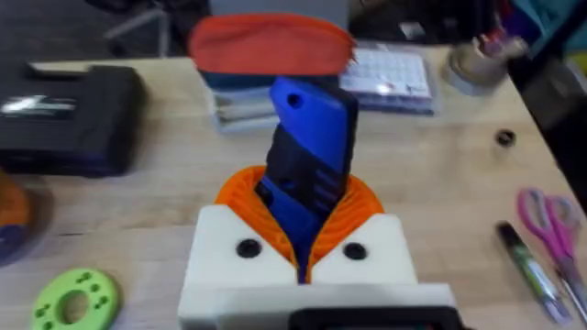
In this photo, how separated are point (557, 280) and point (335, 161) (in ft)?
1.553

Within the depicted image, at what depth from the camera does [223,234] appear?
125mm

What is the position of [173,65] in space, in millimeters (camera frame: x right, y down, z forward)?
(-221, -170, 600)

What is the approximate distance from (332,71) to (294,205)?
38.0 centimetres

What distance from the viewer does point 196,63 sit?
478 millimetres

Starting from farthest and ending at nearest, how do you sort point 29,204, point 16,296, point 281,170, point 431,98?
point 431,98 > point 29,204 > point 16,296 > point 281,170

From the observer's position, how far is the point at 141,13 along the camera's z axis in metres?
1.759

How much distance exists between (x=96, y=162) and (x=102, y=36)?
1.674m

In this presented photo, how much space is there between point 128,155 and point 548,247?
0.613 meters

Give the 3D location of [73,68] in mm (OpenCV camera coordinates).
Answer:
(-384, -158, 576)

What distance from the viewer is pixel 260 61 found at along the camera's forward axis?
18.91 inches

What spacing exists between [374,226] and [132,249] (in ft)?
1.341

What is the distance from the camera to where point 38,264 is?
0.427 meters

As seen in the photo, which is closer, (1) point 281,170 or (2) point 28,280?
(1) point 281,170

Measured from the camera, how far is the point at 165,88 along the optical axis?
575 mm

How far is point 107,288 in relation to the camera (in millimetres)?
400

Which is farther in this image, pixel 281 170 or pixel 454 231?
pixel 454 231

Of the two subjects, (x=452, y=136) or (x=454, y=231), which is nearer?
(x=454, y=231)

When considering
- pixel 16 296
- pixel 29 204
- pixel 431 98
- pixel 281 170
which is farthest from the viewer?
pixel 431 98

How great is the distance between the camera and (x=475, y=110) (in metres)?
0.589

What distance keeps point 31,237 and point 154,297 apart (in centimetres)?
18.8

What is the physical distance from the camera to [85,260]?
433 mm

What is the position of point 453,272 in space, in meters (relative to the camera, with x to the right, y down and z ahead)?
(0.210, 0.152, 0.452)
